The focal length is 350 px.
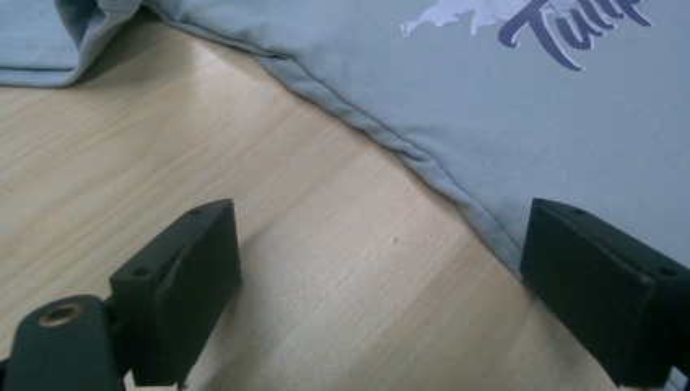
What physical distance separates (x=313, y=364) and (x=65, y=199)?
0.094 m

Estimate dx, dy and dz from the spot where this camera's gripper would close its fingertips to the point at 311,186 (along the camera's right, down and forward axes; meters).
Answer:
(-0.021, -0.010, 0.002)

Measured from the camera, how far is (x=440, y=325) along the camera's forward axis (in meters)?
0.095

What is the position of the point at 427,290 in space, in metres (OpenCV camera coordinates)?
(0.023, 0.027, 0.099)

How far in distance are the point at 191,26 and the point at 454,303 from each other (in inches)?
5.90

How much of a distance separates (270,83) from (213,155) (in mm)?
37

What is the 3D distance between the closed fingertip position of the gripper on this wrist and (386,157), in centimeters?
2.2

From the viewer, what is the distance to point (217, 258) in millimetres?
78

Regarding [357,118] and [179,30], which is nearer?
[357,118]

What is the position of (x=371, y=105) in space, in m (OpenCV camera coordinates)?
(0.009, -0.032, 0.126)

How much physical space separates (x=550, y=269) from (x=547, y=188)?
1.70 inches

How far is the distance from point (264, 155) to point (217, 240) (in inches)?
1.91

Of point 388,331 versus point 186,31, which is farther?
point 186,31

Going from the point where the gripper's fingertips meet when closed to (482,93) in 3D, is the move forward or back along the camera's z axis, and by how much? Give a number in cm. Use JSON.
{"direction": "forward", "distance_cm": 1.9}

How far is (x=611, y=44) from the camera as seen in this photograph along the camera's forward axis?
0.147m

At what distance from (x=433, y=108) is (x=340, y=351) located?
0.087 m

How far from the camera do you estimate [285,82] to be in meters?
0.134

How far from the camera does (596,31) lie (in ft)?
0.494

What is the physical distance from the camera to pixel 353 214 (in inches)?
4.35

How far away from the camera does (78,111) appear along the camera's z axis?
0.427ft

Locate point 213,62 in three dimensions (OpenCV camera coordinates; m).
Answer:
(-0.053, -0.054, 0.143)

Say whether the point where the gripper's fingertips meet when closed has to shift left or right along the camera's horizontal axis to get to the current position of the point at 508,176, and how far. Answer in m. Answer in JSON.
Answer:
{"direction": "right", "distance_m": 0.043}

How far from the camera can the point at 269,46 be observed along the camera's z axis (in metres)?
0.134

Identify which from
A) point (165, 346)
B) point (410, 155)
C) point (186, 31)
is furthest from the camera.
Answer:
point (186, 31)

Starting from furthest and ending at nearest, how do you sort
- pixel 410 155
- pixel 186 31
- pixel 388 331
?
pixel 186 31
pixel 410 155
pixel 388 331

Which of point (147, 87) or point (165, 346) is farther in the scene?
point (147, 87)

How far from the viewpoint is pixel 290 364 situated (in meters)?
0.090
